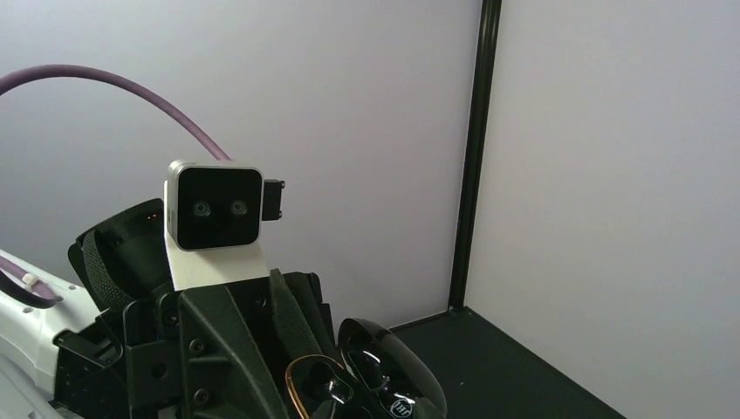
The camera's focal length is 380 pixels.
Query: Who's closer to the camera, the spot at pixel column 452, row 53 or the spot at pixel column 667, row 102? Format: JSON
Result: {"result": "spot at pixel column 667, row 102"}
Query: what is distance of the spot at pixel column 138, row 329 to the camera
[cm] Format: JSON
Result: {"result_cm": 17.5}
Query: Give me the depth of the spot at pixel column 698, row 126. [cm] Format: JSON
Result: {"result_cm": 50.6}
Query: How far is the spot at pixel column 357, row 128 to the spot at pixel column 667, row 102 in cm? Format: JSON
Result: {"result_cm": 49.0}
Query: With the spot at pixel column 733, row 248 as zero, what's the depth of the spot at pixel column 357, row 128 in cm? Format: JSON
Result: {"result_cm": 24.7}
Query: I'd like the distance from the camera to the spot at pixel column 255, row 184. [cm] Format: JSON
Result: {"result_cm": 19.2}
